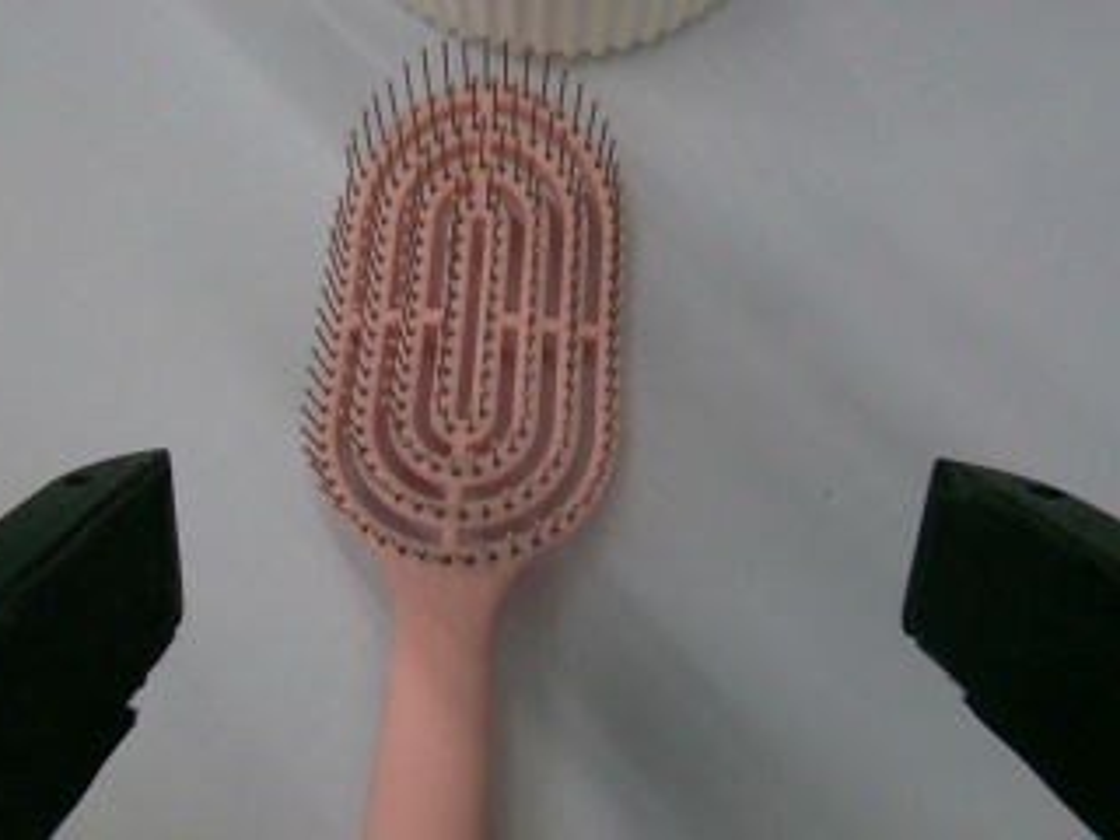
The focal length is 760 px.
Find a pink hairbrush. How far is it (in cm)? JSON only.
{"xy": [463, 393], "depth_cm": 17.5}
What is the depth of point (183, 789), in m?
0.168
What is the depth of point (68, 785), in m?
0.066
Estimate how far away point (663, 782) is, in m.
0.162
